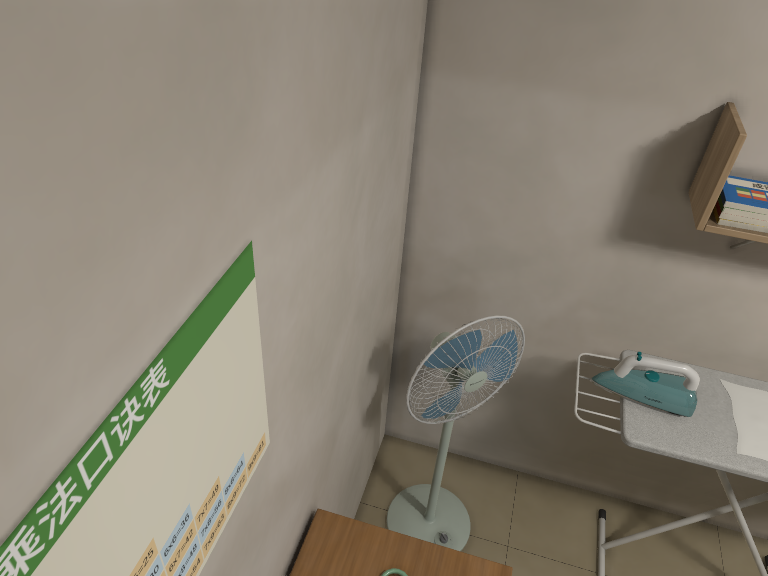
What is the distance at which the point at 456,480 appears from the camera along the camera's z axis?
2564mm

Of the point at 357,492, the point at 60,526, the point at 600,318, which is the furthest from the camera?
the point at 357,492

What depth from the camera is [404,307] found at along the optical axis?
88.44 inches

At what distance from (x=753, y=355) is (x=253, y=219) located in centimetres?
177.8

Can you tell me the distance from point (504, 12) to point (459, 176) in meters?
0.480

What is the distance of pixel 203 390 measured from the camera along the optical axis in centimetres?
80.1

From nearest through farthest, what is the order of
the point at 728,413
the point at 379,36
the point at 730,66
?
the point at 379,36 → the point at 730,66 → the point at 728,413

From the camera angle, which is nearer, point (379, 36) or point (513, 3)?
point (379, 36)

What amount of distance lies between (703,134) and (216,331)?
54.88 inches

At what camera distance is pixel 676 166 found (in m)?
1.670

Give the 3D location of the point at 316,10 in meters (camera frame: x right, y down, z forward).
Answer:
(-0.097, -0.399, 0.888)

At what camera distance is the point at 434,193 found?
6.326 feet

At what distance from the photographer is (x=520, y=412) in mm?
2404

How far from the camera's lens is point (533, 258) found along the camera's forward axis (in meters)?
1.969

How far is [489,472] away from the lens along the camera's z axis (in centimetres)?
260.4

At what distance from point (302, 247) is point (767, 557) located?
7.670ft

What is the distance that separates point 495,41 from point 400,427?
1647 mm

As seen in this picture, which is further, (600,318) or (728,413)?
(600,318)

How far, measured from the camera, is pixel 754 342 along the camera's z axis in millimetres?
1927

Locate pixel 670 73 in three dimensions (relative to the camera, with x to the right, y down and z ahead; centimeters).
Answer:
(71.3, -53.4, 153.7)

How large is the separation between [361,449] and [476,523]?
60.6 cm

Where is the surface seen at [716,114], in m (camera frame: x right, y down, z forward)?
(0.842, -0.440, 1.564)

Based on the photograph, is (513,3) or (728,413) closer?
(513,3)
